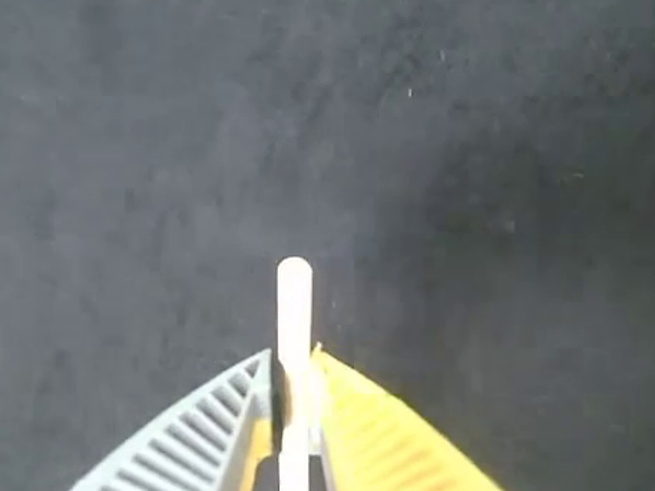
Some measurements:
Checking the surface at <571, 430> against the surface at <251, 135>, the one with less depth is the surface at <251, 135>.
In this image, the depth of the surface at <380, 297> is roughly 18.1 cm.
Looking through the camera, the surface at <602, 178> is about 17.0 cm away.
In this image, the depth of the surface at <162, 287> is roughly 18.1 cm.
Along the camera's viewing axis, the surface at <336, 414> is 11.3 cm out.
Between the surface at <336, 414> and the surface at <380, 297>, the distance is 7.1 cm.
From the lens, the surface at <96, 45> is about 16.1 cm away.
